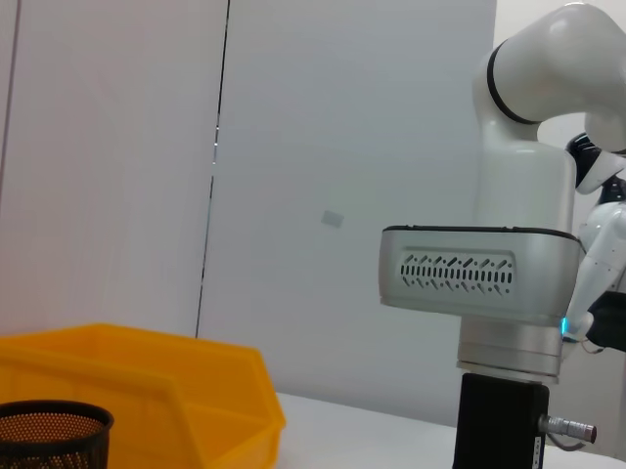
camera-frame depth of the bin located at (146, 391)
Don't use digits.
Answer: Forty-three centimetres
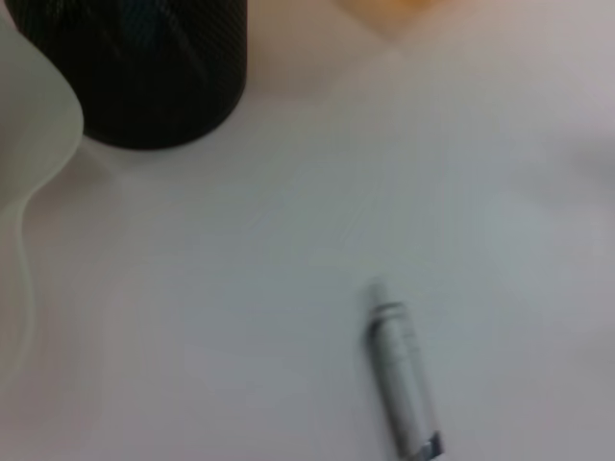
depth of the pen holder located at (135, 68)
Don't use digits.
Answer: Nineteen centimetres
